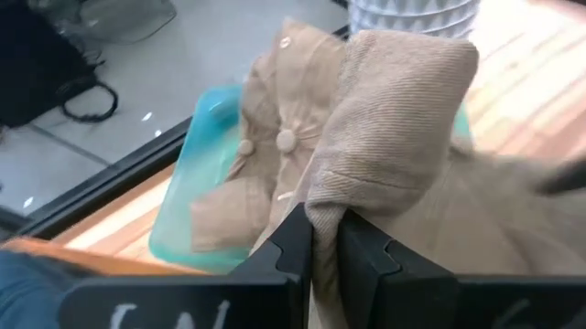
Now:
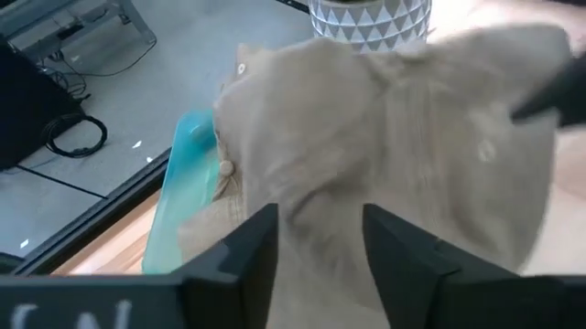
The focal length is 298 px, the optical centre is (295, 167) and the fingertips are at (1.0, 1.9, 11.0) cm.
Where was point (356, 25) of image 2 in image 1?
[399, 15]
